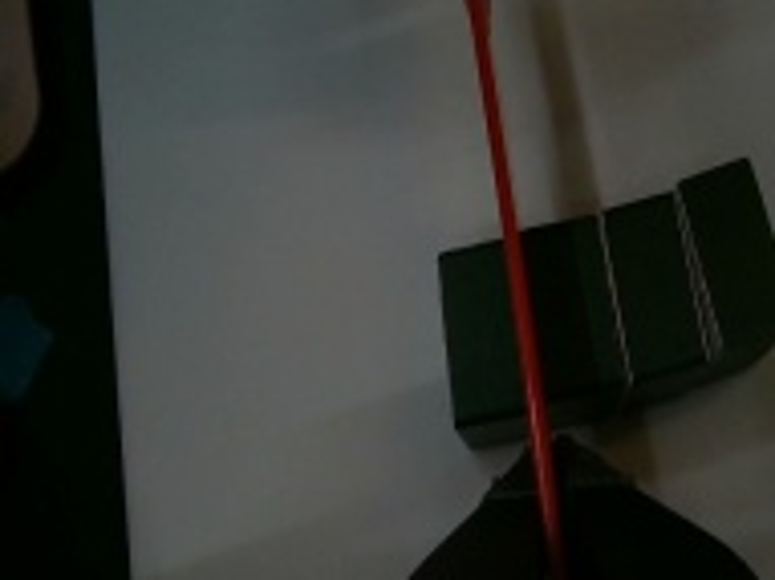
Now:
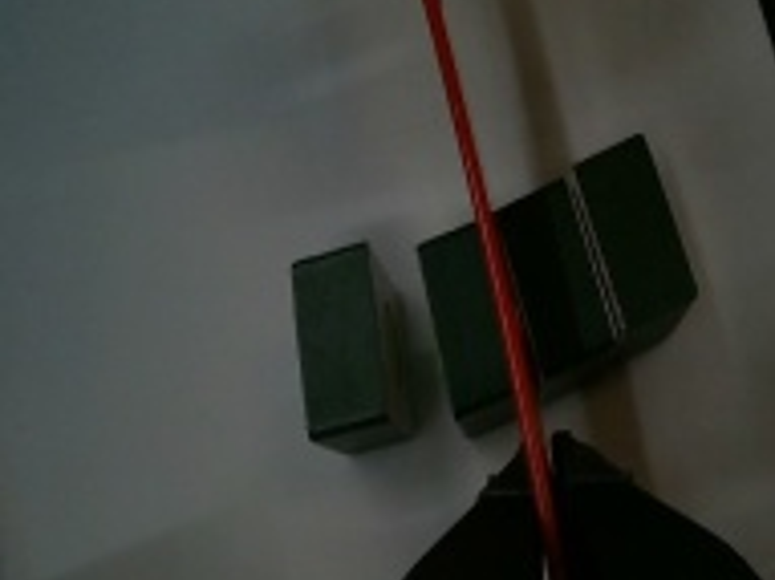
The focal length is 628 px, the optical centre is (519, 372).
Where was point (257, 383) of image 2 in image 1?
[388, 386]
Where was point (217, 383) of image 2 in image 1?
[349, 383]
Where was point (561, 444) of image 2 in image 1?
on the gripper
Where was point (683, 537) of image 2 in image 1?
on the gripper
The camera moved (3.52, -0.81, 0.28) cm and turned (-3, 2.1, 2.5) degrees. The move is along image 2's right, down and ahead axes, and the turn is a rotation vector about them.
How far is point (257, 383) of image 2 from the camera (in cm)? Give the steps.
Match in image 1: (388, 386)
Lens distortion: small
Corrected for the turn = (388, 386) rotated by (3, -2.1, -2.5) degrees = (364, 359)
Parallax in x = 364 − 257 = 107 px
Pixels from centre = 364 − 519 = -155 px
Depth = (focal length × move right − pixels from centre × move ahead) ÷ parallax = (628 × 3.52 − (-155) × 0.28) ÷ 107 = (2210.56 − (-43.4)) ÷ 107 = 2253.96 ÷ 107 = 21.1 cm
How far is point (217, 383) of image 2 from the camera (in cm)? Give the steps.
Match in image 1: (349, 383)
Lens distortion: small
Corrected for the turn = (349, 383) rotated by (3, -2.1, -2.5) degrees = (324, 358)
Parallax in x = 324 − 217 = 107 px
Pixels from centre = 324 − 519 = -195 px
Depth = (focal length × move right − pixels from centre × move ahead) ÷ parallax = (628 × 3.52 − (-195) × 0.28) ÷ 107 = (2210.56 − (-54.6)) ÷ 107 = 2265.16 ÷ 107 = 21.2 cm
